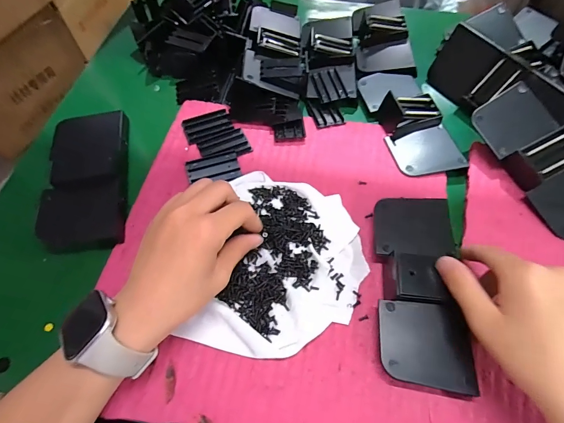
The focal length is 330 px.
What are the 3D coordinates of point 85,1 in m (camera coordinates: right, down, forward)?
(-0.830, -0.889, 1.410)

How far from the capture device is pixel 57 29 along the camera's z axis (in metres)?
1.19

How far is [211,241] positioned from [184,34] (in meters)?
0.33

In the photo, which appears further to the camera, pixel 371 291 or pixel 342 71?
pixel 342 71

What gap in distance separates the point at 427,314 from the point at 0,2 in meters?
1.47

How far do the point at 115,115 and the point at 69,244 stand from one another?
15.1 cm

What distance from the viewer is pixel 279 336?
0.27 metres

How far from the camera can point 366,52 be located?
44.5 centimetres

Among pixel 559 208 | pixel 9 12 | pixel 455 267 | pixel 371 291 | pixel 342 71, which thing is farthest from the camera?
pixel 9 12

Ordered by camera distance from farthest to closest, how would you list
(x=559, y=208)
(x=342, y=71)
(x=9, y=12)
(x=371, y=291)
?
(x=9, y=12) → (x=342, y=71) → (x=559, y=208) → (x=371, y=291)

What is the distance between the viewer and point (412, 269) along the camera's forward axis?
274mm

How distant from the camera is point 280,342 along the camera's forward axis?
27.0 cm

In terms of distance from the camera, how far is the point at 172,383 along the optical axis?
0.26 metres

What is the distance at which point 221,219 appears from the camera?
0.792 ft

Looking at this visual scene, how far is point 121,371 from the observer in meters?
0.23

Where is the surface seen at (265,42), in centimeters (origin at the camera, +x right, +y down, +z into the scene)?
(-2.1, -21.2, 41.8)

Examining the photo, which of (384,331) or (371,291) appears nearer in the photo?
(384,331)

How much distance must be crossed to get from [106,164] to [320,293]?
9.96 inches

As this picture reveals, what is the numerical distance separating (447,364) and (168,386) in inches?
8.45

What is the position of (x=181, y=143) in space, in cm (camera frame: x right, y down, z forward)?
(-11.3, -7.6, 37.4)

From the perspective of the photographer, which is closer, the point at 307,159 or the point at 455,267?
the point at 455,267

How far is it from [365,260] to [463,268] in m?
0.08

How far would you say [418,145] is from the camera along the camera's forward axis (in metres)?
0.37
